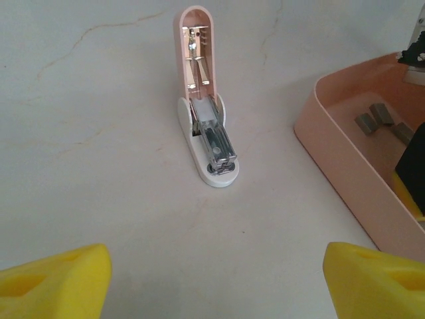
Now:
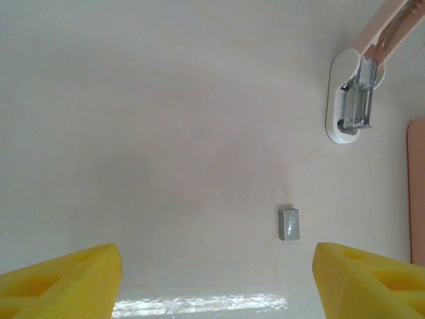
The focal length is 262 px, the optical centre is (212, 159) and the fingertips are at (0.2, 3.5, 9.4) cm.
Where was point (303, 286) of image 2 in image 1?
out of view
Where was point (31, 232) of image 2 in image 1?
out of view
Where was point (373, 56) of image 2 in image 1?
[205, 93]
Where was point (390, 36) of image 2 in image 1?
[206, 71]
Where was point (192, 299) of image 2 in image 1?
out of view
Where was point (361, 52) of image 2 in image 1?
[186, 97]
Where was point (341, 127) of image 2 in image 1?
[214, 170]
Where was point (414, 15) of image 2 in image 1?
[207, 46]
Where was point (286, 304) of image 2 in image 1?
out of view
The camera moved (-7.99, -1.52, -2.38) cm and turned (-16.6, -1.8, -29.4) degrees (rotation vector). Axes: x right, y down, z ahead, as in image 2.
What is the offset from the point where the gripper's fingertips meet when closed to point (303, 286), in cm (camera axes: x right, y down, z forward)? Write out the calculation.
Match in image 1: out of view, so can't triangulate
Depth by eye: about 18.3 cm
Right of the camera = (x - centre x) * depth / focal length = (303 - 212) * 18.3 / 262 = 6.4 cm
Down from the camera = (y - centre y) * depth / focal length = (286 - 159) * 18.3 / 262 = 8.9 cm
Offset = (right, down, depth) - fingertips = (6.4, 8.9, 18.3) - (0.2, 3.5, 9.4) = (6.2, 5.4, 8.9) cm
If I closed now, would that point be between the fingertips? no
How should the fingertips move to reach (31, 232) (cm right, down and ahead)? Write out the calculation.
Match in image 1: out of view, so can't triangulate
Depth by eye: about 13.4 cm
Right of the camera: about -9.4 cm
Down from the camera: about 3.8 cm
Offset = (right, down, depth) - fingertips = (-9.4, 3.8, 13.4) - (0.2, 3.5, 9.4) = (-9.6, 0.3, 4.0) cm
If I closed now, would that point be between the fingertips? no
